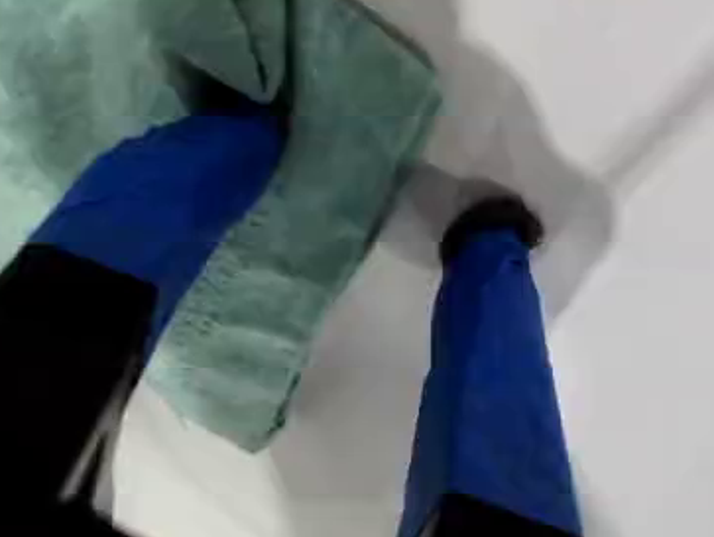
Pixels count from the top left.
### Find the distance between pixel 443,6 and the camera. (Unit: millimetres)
181 mm

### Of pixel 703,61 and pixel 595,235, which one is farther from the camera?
pixel 595,235

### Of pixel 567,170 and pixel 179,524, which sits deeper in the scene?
pixel 179,524

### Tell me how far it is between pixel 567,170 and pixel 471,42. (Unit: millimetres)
32 mm

